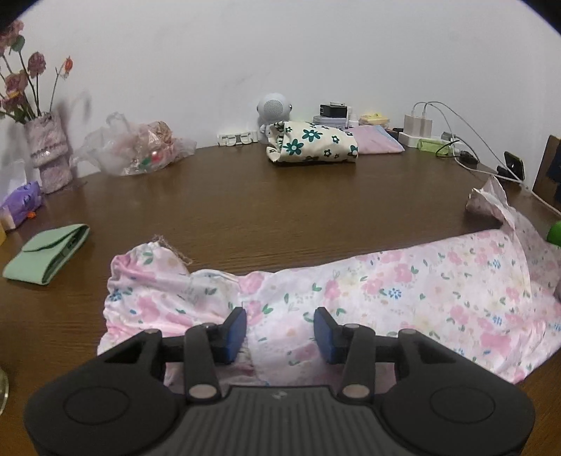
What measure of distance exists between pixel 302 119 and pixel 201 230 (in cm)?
52.5

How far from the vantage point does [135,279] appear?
0.138 meters

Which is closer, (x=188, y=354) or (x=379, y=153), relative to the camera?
(x=188, y=354)

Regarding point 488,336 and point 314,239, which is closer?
point 488,336

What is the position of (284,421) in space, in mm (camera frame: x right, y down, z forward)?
(1, 37, 50)

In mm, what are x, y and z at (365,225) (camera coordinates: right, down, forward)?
(92, -31, 273)

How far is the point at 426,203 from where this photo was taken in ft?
1.050

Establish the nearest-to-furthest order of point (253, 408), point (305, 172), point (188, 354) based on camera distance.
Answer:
point (253, 408), point (188, 354), point (305, 172)

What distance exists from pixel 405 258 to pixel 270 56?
635mm

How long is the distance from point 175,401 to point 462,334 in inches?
6.40

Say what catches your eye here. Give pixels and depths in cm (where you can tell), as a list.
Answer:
- thin pink floral garment (403, 295): 16.0 cm
- dark wood-grain table (281, 218): 29.3 cm
- folded green cloth (46, 258)

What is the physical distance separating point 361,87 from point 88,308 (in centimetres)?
77.7

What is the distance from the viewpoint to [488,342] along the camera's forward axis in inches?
4.85

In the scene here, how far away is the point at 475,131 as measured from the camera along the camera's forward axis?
2.239 ft

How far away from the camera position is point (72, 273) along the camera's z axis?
223mm

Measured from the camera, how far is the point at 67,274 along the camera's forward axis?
0.734 feet

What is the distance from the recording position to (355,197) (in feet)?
1.085

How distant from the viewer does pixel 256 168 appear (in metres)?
0.445
